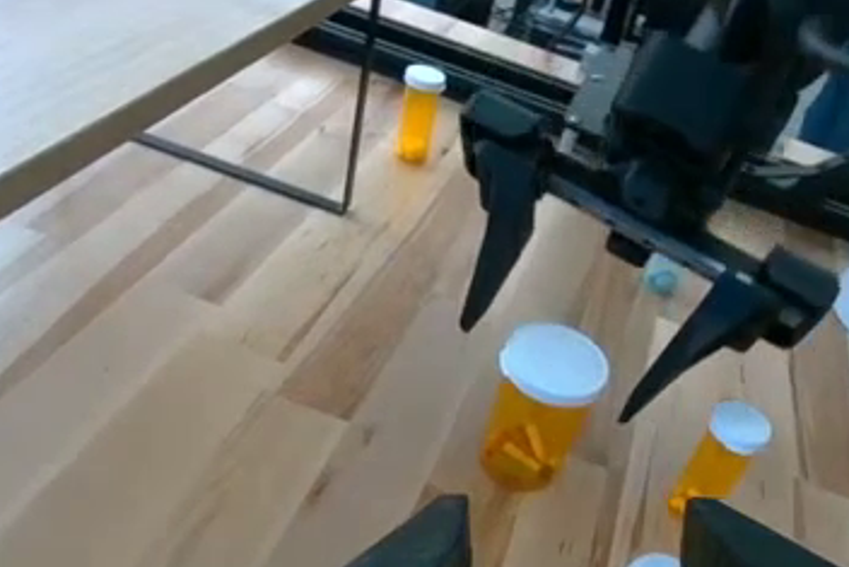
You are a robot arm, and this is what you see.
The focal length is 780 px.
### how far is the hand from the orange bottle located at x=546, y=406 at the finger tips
21.5 centimeters

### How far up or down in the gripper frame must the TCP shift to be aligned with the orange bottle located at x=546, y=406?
5.8 centimeters down

